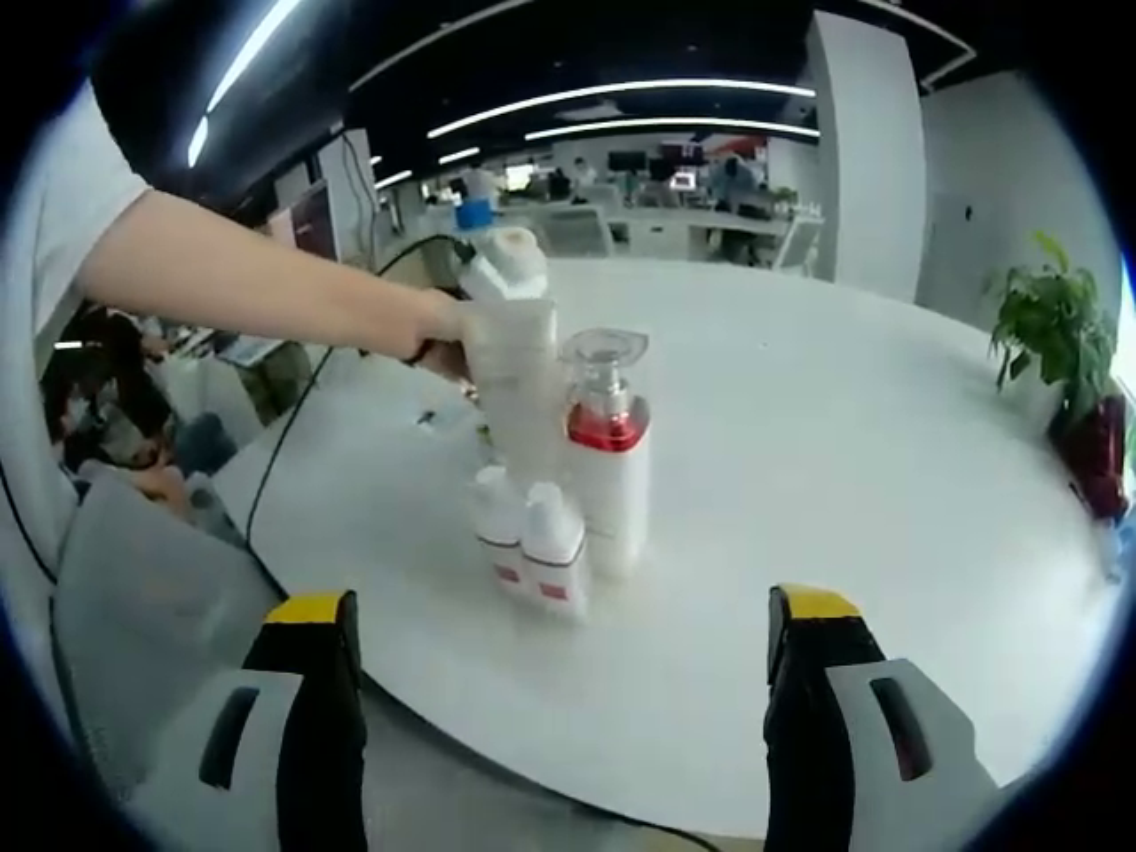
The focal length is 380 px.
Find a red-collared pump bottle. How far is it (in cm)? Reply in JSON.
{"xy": [609, 416], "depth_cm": 18.2}
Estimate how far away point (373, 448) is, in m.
0.420
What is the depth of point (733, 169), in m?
3.083
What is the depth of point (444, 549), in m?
0.288
